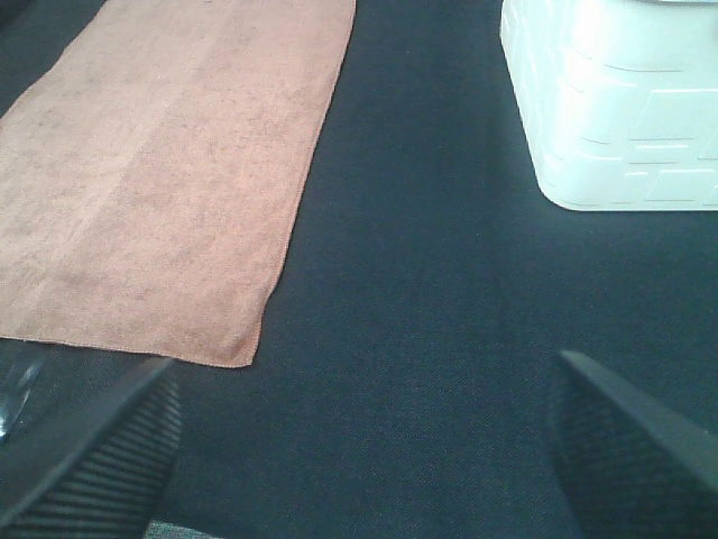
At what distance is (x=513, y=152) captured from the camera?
0.489m

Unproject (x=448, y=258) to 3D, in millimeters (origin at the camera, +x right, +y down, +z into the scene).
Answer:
(67, 6, 421)

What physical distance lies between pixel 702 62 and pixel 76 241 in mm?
440

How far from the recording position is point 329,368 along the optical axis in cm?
37.0

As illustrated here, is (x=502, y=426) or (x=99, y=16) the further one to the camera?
(x=99, y=16)

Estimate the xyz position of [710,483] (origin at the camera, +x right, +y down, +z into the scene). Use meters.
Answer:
(0.044, 0.029, 0.071)

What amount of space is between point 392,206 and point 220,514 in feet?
0.826

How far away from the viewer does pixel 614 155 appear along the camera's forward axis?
0.380 m

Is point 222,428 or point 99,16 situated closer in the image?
point 222,428

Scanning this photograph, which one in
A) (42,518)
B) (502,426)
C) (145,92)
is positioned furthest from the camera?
(145,92)

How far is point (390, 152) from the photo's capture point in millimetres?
493

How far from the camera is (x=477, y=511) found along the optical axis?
0.315 metres

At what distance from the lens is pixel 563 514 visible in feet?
1.020

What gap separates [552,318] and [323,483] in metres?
0.186

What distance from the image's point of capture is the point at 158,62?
1.917 ft

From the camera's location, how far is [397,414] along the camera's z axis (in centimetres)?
35.0

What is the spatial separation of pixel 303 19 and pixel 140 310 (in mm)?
392

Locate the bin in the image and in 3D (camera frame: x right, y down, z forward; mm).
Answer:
(611, 101), at (153, -90, 343)
